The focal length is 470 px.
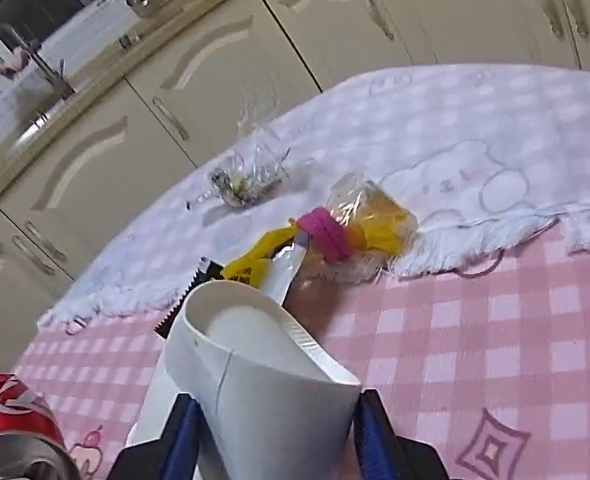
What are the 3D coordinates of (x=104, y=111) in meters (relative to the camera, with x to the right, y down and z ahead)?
(-0.451, -0.317, 1.039)

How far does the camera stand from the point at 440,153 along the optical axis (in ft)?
0.841

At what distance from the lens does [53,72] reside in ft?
4.283

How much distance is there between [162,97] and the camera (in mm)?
1108

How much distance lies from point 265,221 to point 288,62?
1083 mm

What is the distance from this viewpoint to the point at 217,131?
1213 mm

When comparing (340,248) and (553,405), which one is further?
(340,248)

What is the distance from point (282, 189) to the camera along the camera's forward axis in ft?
1.047

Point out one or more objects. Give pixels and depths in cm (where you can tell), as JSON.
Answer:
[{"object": "white fringed cloth", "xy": [504, 138], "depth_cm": 23.6}, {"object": "white paper cup", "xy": [259, 429], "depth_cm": 10.1}, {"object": "crumpled clear plastic wrapper", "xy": [248, 184]}]

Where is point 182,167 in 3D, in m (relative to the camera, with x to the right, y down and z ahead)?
(-0.288, -0.189, 1.181)

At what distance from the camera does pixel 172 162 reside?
1163 millimetres

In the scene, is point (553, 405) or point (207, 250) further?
point (207, 250)

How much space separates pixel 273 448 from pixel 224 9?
1.239 m

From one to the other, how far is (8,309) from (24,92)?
81.8 cm

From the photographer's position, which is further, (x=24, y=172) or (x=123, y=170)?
(x=123, y=170)

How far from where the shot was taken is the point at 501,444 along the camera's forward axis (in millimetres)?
132

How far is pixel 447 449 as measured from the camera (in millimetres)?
141

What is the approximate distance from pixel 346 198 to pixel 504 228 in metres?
0.072
